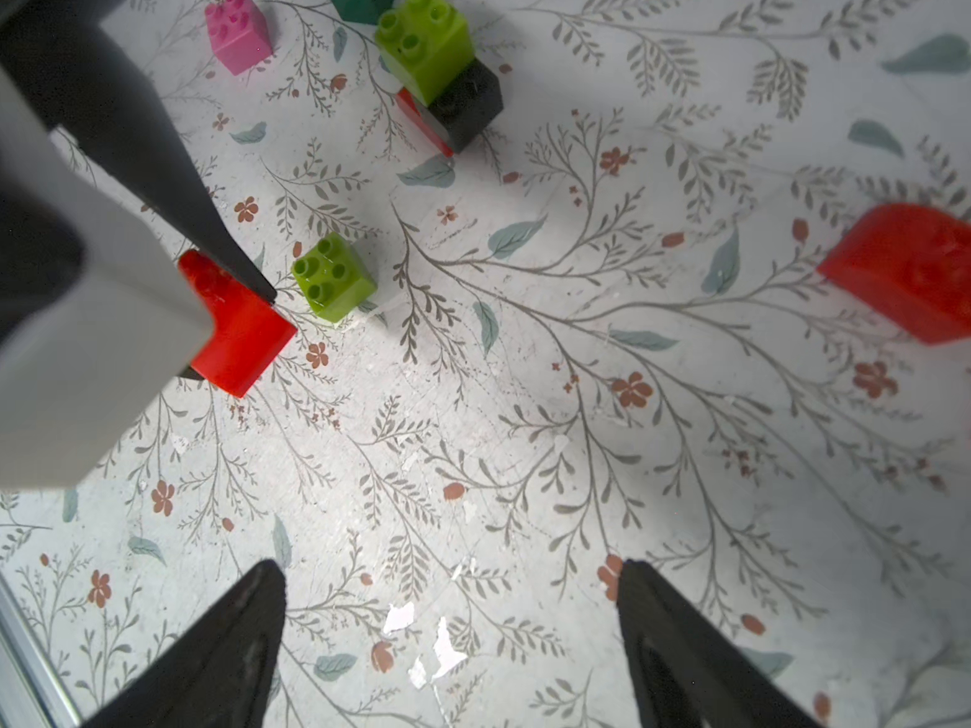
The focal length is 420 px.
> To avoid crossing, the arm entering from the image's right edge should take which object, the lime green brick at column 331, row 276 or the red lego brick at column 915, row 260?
the red lego brick
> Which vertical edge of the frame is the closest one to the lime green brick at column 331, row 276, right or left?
left
